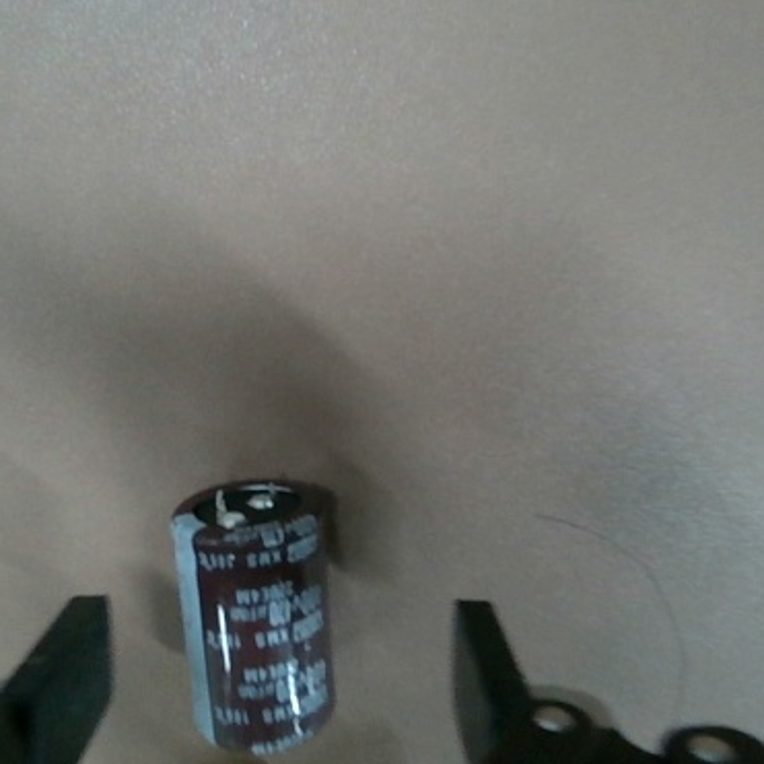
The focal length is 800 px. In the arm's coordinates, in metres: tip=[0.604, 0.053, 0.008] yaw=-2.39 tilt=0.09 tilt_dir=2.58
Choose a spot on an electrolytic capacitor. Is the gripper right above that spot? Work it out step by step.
Electrolytic capacitor: at (256, 620)
Where the gripper would land: (279, 660)
Error right in the picture ≈ -0.003 m
Error up in the picture ≈ 0.015 m
Picture right, in the arm's axes = (cos(yaw), sin(yaw)) = (cos(-2.39), sin(-2.39)) = (-0.731, -0.683)
Picture up, in the arm's axes = (-sin(yaw), cos(yaw)) = (0.683, -0.731)
Move = error right × picture right + error up × picture up = -0.003 × (-0.731, -0.683) + 0.015 × (0.683, -0.731) = (0.012, -0.009) m
Target = tip + move = (0.604, 0.053) + (0.012, -0.009) = (0.616, 0.044) m
Length of the move = √(0.012² + (-0.009)²) = 0.015 m
Lined up (within 0.02 m)? 0.015 < 0.02, so yes
